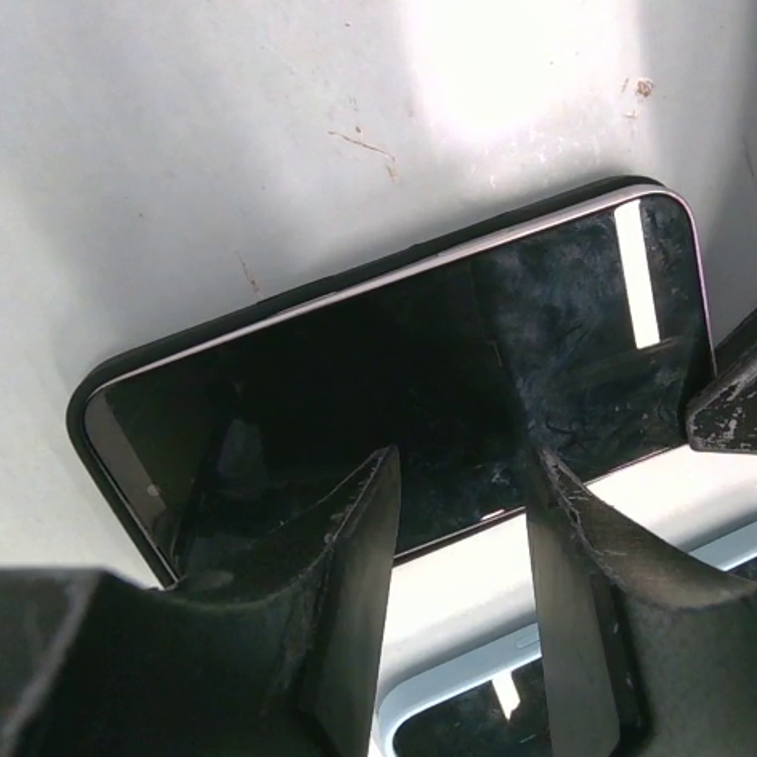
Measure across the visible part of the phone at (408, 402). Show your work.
True span ≈ 15.1 cm
Opposite edges: (114, 509), (703, 296)
Span in the image = √((703 - 114)² + (509 - 296)²) = 626 px
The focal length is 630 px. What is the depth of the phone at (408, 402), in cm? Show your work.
Depth = focal length · true span / span in the image = 630 · 15.1 / 626 = 15.2 cm
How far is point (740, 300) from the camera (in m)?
0.18
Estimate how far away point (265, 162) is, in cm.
13.8
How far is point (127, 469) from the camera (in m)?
0.14
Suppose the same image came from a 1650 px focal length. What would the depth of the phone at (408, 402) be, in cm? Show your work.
Depth = focal length · true span / span in the image = 1650 · 15.1 / 626 = 39.8 cm
